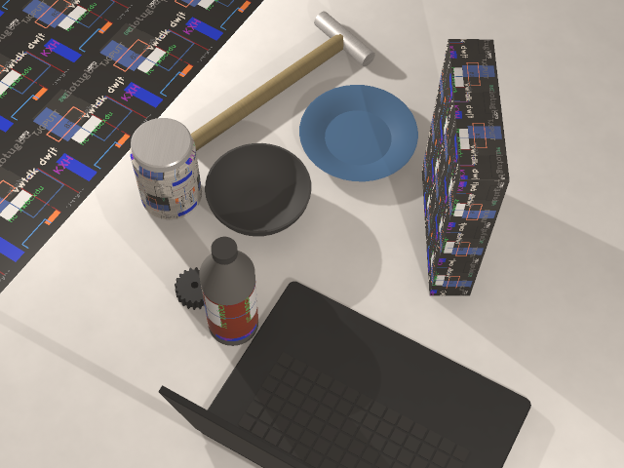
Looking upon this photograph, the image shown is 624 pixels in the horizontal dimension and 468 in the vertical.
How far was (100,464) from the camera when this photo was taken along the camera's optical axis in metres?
1.21

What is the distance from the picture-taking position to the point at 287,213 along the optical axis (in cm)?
138.3

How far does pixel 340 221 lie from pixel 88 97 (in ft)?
4.26

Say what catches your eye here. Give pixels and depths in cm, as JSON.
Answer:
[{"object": "gear", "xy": [189, 289], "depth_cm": 130.6}, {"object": "bowl", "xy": [257, 189], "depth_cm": 140.5}]

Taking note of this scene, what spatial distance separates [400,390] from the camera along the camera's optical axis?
1250 mm

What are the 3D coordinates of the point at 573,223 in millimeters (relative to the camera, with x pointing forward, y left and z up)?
(1390, -366, 14)

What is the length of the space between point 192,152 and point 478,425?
50.4cm

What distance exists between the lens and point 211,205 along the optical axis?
4.404 feet

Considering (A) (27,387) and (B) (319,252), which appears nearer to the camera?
(A) (27,387)

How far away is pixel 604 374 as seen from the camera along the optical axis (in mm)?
1277

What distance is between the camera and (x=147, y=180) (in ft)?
4.26

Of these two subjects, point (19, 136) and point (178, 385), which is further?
point (19, 136)

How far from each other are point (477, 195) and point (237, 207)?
401 mm

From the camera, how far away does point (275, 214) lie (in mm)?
1386

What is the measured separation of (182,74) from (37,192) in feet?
1.58

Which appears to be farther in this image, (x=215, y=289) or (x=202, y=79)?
(x=202, y=79)

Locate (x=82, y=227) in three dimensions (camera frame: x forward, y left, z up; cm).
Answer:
(137.4, 31.8, 0.9)

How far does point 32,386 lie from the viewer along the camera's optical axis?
125.7 cm
